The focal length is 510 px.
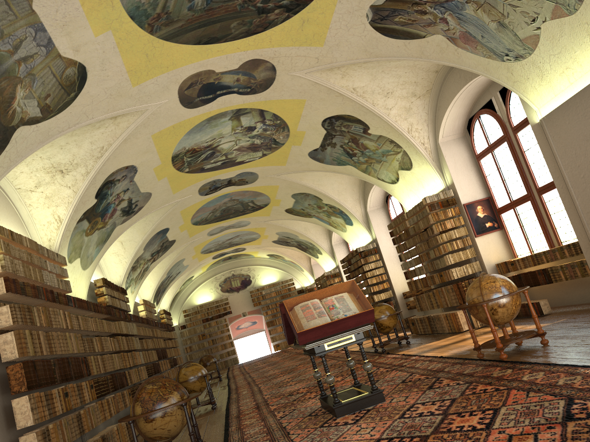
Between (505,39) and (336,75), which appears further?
(336,75)

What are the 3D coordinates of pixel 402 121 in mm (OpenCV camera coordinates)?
(3013, -3090, 14325)

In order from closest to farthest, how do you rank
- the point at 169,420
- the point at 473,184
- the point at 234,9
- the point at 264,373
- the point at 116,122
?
the point at 169,420 → the point at 234,9 → the point at 116,122 → the point at 473,184 → the point at 264,373

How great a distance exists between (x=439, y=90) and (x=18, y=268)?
1105 cm

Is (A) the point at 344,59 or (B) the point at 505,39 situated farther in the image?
(A) the point at 344,59

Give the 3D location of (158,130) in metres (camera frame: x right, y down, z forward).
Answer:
(-3.50, -2.58, 13.07)

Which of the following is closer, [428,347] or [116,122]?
[116,122]

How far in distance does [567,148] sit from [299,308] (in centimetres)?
614

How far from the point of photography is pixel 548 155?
10520 millimetres

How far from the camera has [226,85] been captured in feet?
40.7

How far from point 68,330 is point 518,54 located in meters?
11.3

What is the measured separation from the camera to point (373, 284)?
78.8 feet

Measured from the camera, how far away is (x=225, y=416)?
11.6m

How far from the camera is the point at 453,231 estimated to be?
1419 centimetres

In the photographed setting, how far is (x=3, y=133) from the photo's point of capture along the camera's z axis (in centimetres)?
861

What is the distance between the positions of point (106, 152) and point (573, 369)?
10614mm

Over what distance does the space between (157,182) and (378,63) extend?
791 cm

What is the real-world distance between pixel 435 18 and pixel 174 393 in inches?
328

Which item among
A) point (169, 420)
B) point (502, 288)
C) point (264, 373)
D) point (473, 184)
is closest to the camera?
point (169, 420)

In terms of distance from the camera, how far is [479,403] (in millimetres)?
6079

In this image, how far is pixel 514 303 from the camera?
853 centimetres

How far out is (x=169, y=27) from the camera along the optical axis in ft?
31.0

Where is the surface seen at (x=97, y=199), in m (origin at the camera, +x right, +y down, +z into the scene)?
(-5.34, -0.85, 13.82)
